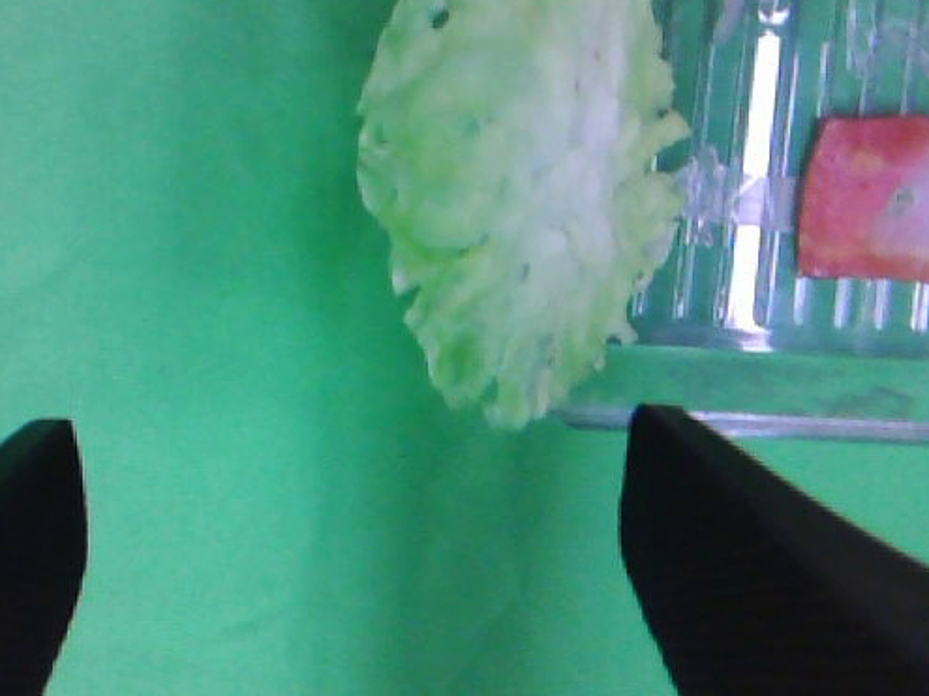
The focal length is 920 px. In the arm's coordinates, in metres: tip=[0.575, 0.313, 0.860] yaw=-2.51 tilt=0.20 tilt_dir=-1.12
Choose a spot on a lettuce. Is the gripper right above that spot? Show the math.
Lettuce: pixel (533, 147)
Spot straight below the gripper: (322, 276)
Offset right in the image: about 0.040 m
Offset up in the image: about 0.039 m
Image right, in the arm's axes = (cos(yaw), sin(yaw)) = (cos(-2.51), sin(-2.51)) = (-0.807, -0.590)
Image up, in the arm's axes = (-sin(yaw), cos(yaw)) = (0.590, -0.807)
Move = offset right * image right + offset up * image up = 0.040 * (-0.807, -0.590) + 0.039 * (0.590, -0.807) = (-0.009, -0.055) m
New position = tip + move = (0.575, 0.313) + (-0.009, -0.055) = (0.566, 0.258) m
Distance to move = sqrt((-0.009)^2 + (-0.055)^2) = 0.056 m
Lined up (within 0.02 m)? 0.056 >= 0.02, so no
